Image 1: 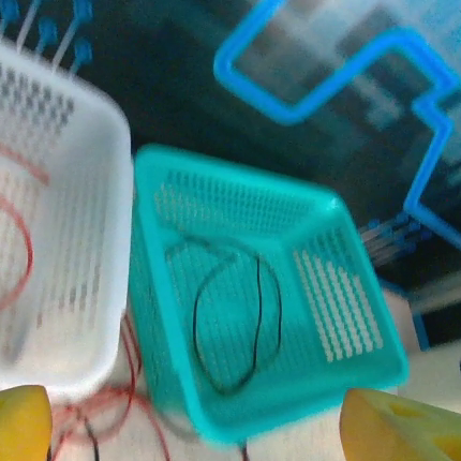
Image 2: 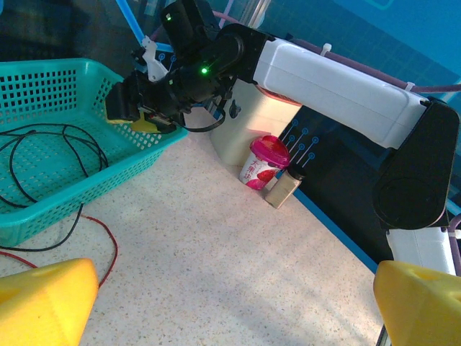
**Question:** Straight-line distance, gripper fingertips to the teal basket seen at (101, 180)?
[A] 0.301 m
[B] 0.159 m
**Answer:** [A]

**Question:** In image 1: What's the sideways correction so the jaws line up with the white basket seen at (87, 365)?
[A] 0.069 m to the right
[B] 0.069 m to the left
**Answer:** [B]

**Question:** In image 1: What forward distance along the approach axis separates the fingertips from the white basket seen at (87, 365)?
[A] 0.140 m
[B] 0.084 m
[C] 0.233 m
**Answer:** [A]

